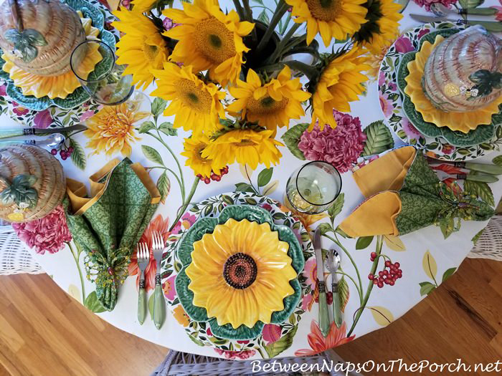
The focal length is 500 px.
Q1. I need the width of the green folded napkin at (110, 221).
A1. 16.5cm

Q2. Estimate how far from the lens the fork at (158, 287) is.
A2. 102.6cm

Q3. How long is the knife at (322, 286), measured along its longest visible side?
A3. 22.4cm

Q4. how long is the fork at (158, 287) actually, not in the image
A4. 19.9cm

